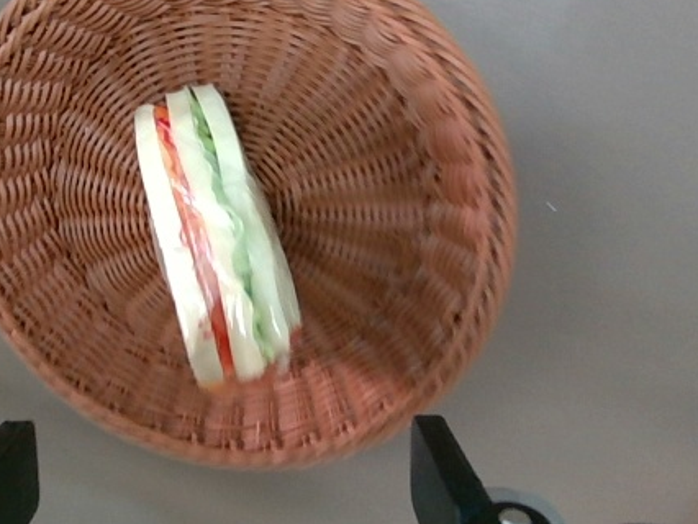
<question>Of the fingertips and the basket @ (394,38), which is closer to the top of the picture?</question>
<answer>The basket @ (394,38) is nearer the top of the picture than the fingertips.</answer>
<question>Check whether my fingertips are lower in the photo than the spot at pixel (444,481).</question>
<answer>No.</answer>
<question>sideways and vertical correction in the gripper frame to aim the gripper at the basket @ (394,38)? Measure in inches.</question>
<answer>The gripper should go 2.8in to the right and 4.0in up.</answer>
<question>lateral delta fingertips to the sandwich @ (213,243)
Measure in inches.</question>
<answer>About 0.4in to the left.</answer>
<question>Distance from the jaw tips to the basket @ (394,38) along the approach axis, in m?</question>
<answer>0.148m in the pointing direction.</answer>
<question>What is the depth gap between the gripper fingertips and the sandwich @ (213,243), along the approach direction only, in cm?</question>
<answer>The sandwich @ (213,243) is 12.8cm ahead.</answer>
